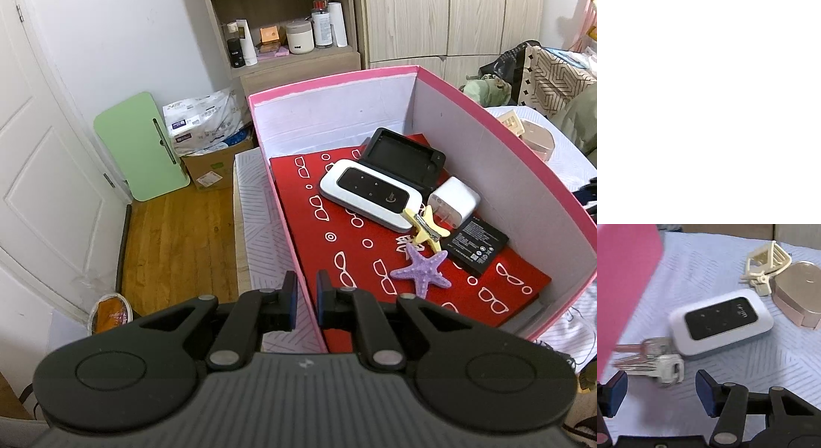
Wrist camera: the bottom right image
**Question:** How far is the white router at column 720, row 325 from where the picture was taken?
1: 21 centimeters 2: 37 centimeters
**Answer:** 1: 21 centimeters

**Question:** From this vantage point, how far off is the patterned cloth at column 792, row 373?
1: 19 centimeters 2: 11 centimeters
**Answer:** 1: 19 centimeters

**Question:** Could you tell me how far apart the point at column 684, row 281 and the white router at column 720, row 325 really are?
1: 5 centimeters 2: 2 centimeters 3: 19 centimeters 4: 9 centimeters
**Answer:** 4: 9 centimeters

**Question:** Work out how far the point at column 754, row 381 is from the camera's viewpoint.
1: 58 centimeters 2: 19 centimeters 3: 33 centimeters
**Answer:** 2: 19 centimeters

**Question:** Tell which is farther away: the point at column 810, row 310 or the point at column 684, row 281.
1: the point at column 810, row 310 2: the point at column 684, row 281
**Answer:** 2: the point at column 684, row 281

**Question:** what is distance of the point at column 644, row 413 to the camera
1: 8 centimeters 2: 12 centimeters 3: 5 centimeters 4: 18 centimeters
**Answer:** 4: 18 centimeters

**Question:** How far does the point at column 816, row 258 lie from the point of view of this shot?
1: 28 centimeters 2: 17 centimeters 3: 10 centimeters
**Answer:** 1: 28 centimeters

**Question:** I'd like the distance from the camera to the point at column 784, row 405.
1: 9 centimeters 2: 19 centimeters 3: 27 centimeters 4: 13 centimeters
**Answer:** 1: 9 centimeters

